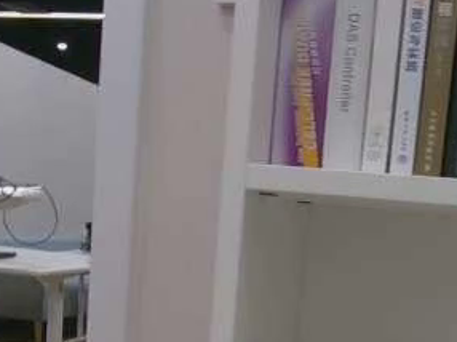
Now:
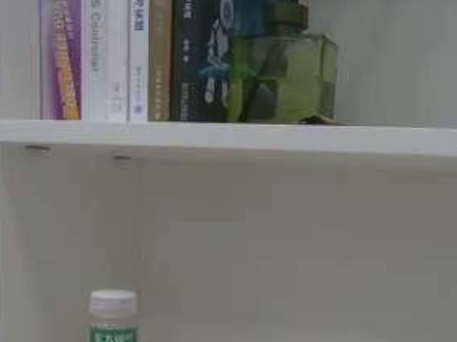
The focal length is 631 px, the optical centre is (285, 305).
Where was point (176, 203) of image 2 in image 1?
[347, 253]
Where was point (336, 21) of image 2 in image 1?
out of view
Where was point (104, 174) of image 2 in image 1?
[292, 221]
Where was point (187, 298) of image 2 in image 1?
out of view
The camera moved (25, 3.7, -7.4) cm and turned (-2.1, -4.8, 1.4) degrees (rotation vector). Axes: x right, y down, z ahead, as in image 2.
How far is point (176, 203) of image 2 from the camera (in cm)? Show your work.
In image 1: (347, 253)
Lens distortion: small
Without the rotation = (347, 253) rotated by (2.1, 4.8, -1.4) degrees = (400, 227)
Parallax in x = 400 - 176 = 224 px
Pixels from centre = 400 - 285 = 115 px
Depth = (focal length · move right - pixels from centre · move ahead) / parallax = (631 · 25 - 115 · (-7.4)) / 224 = (15775 - (-851)) / 224 = 16626 / 224 = 74.2 cm
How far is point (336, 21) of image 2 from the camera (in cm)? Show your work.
In image 1: out of view, so can't triangulate
Estimated depth ≈ 65.6 cm
